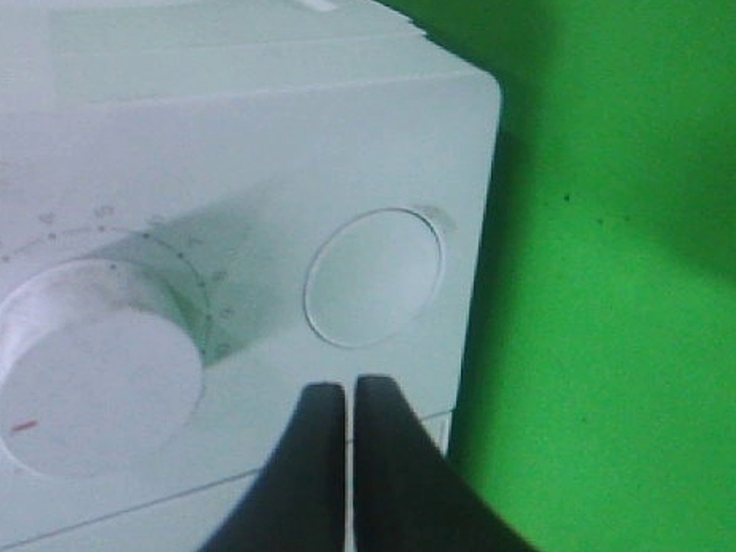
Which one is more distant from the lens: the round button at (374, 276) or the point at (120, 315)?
the round button at (374, 276)
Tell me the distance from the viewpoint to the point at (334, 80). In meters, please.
0.155 meters
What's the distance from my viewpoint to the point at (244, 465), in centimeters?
18.1 centimeters
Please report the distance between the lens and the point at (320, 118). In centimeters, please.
14.6 centimeters
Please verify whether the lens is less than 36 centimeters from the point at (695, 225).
yes
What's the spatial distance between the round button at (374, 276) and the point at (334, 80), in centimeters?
4.1 centimeters
